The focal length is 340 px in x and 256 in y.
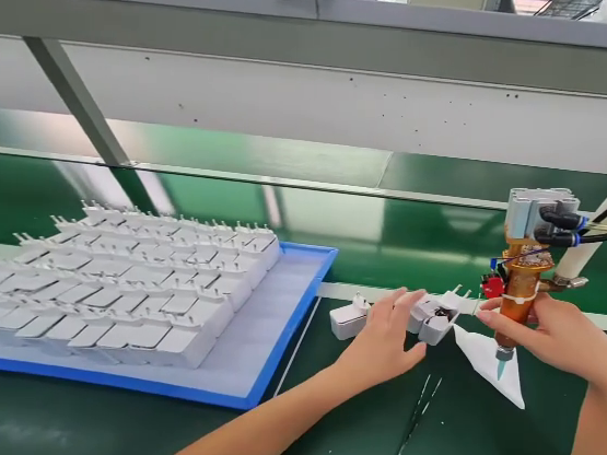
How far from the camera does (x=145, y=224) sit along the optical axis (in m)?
0.669

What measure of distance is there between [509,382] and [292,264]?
0.407 m

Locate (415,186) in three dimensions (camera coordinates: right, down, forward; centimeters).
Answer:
(56.2, -27.8, 170.6)

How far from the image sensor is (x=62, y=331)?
475 mm

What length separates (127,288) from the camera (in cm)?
50.4

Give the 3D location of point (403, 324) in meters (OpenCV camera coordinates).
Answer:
(0.104, 0.136, 0.340)

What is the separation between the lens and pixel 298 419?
0.301 metres

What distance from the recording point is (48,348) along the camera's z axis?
512 mm

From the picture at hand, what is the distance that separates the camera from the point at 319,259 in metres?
0.586

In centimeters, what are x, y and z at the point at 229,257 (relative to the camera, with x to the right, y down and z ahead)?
(-11.0, 6.4, 58.1)

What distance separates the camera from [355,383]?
0.310m

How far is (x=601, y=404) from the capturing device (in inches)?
7.65

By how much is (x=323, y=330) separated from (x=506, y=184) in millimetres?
1686

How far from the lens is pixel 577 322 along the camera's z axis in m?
0.222
